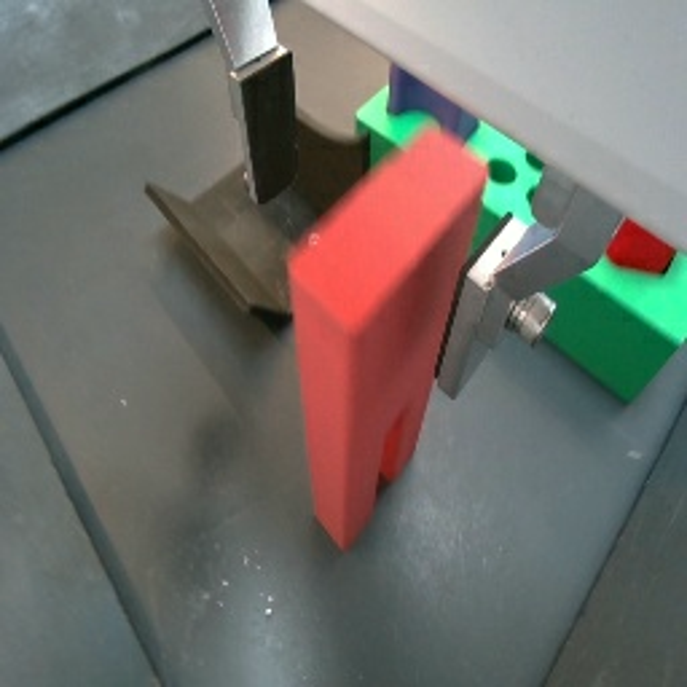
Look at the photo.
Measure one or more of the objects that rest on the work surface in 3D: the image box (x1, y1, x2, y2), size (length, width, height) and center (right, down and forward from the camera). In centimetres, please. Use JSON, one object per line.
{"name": "red block", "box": [290, 131, 486, 547], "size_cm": [6.2, 2.7, 15.0], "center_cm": [1.3, 1.8, 17.6]}

